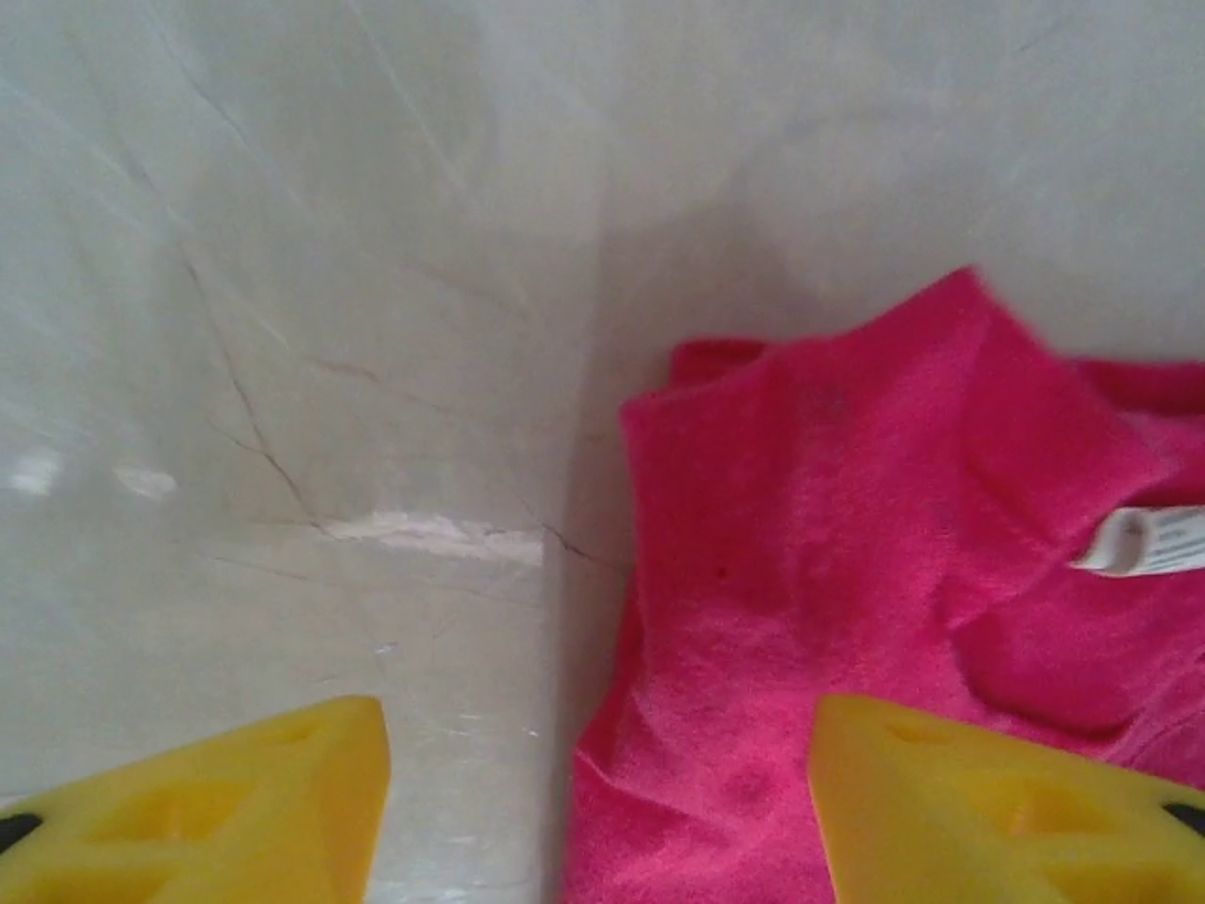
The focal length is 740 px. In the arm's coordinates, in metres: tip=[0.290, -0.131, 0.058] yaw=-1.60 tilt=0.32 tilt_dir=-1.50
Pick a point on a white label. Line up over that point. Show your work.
White label: at (1140, 541)
Spot straight below the gripper: (525, 572)
Gap right in the picture ≈ 0.101 m
Gap up in the picture ≈ 0.004 m
Picture right, in the arm's axes = (cos(yaw), sin(yaw)) = (cos(-1.60), sin(-1.60)) = (-0.029, -1.000)
Picture up, in the arm's axes = (-sin(yaw), cos(yaw)) = (1.000, -0.029)
Move = gap right · picture right + gap up · picture up = 0.101 · (-0.029, -1.000) + 0.004 · (1.000, -0.029) = (0.001, -0.101) m
Target = tip + move = (0.290, -0.131) + (0.001, -0.101) = (0.291, -0.232) m
Distance to move = √(0.001² + (-0.101)²) = 0.101 m
Already lined up (within 0.02 m)? 0.101 ≥ 0.02, so no
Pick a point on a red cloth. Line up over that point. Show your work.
Red cloth: at (868, 503)
Spot straight below the gripper: (525, 572)
Gap right in the picture ≈ 0.038 m
Gap up in the picture ≈ 0.024 m
Picture right, in the arm's axes = (cos(yaw), sin(yaw)) = (cos(-1.60), sin(-1.60)) = (-0.029, -1.000)
Picture up, in the arm's axes = (-sin(yaw), cos(yaw)) = (1.000, -0.029)
Move = gap right · picture right + gap up · picture up = 0.038 · (-0.029, -1.000) + 0.024 · (1.000, -0.029) = (0.023, -0.039) m
Target = tip + move = (0.290, -0.131) + (0.023, -0.039) = (0.313, -0.170) m
Distance to move = √(0.023² + (-0.039)²) = 0.045 m
Already lined up (within 0.02 m)? 0.045 ≥ 0.02, so no
